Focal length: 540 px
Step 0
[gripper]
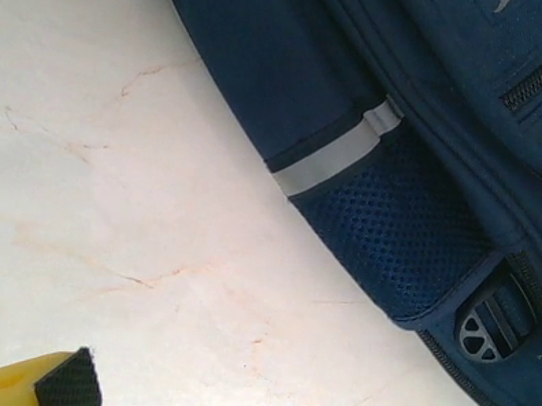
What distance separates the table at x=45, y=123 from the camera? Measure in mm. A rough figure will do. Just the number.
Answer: 178
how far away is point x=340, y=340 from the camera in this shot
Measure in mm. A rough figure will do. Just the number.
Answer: 221
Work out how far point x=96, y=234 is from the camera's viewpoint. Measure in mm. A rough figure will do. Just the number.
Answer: 185
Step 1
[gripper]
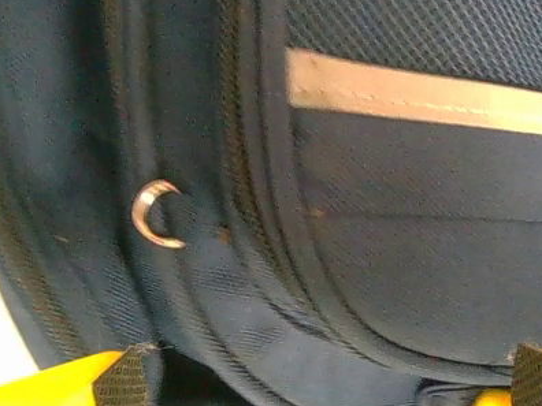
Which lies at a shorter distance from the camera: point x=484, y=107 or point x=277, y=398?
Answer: point x=484, y=107
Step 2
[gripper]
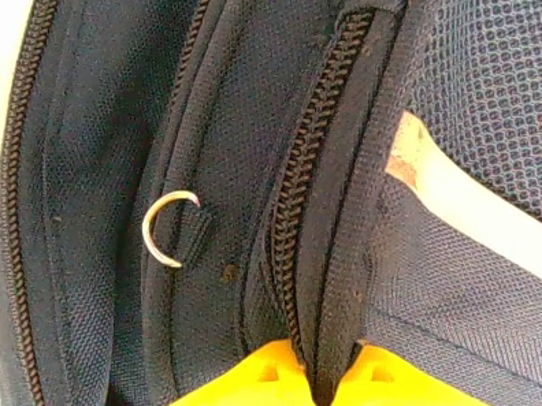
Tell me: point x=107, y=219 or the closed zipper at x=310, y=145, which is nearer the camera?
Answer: closed zipper at x=310, y=145
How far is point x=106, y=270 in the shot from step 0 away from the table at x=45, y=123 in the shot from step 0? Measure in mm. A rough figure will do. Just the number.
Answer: 52
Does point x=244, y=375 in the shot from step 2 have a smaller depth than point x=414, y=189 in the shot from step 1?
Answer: yes
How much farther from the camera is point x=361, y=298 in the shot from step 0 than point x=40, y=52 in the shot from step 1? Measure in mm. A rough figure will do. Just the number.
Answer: 105
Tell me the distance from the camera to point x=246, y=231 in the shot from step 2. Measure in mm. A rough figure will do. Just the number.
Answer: 105
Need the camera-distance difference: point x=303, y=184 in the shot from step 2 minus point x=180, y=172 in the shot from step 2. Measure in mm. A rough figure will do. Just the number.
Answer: -20
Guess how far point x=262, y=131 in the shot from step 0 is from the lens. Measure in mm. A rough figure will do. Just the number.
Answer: 177
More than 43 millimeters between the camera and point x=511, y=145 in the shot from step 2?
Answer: yes
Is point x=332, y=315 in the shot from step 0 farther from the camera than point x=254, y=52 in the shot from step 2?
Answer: yes
